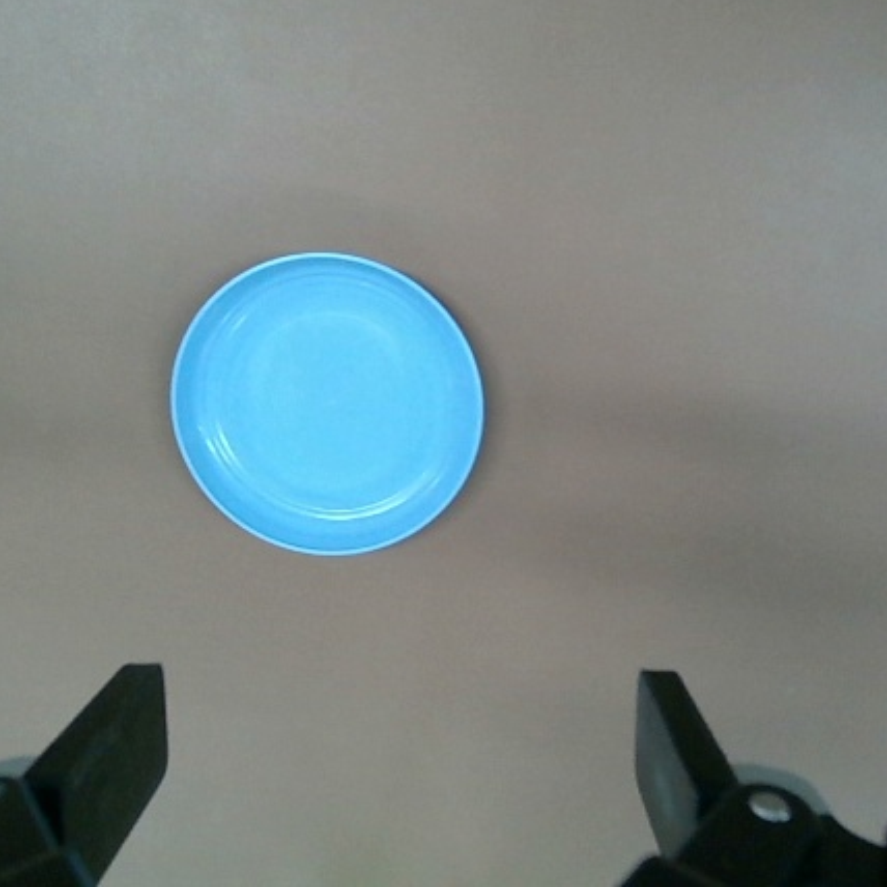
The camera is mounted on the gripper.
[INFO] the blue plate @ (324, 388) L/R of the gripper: left
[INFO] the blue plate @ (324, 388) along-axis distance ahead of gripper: 14.4 in
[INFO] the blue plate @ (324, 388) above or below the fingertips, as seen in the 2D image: above
